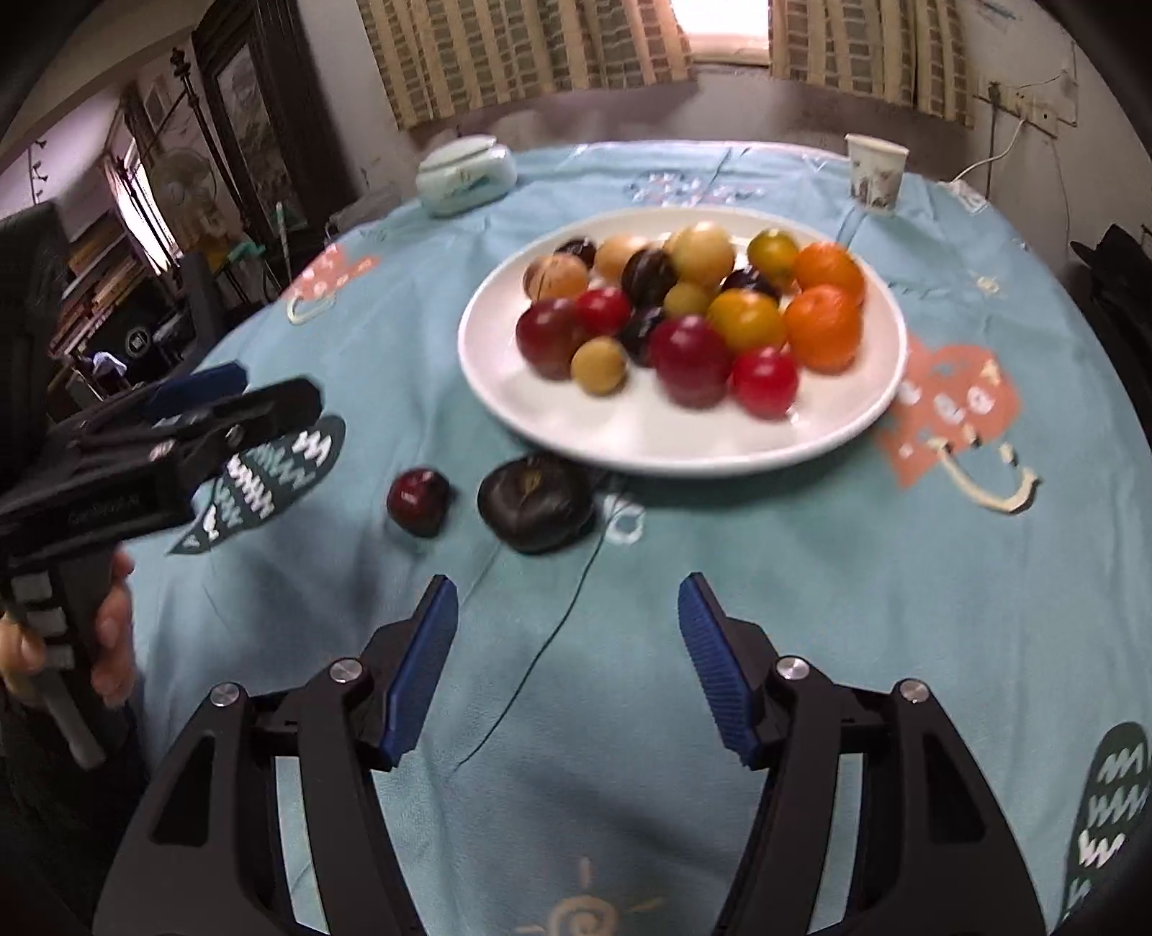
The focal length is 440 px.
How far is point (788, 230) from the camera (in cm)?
25.6
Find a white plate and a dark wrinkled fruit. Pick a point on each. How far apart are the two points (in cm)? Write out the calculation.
White plate: at (638, 433), depth ≈ 20.4 cm
Dark wrinkled fruit: at (533, 502), depth ≈ 16.9 cm
Gap across the image ≈ 5.4 cm
Depth gap = 20.4 − 16.9 = 3.5 cm
Straight-line distance = √(gap across the image² + depth gap²) = √(5.4² + 3.5²) = 6.4 cm
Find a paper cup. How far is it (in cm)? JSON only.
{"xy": [878, 160], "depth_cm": 27.8}
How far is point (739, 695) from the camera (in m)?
0.072
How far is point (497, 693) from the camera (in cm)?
14.9
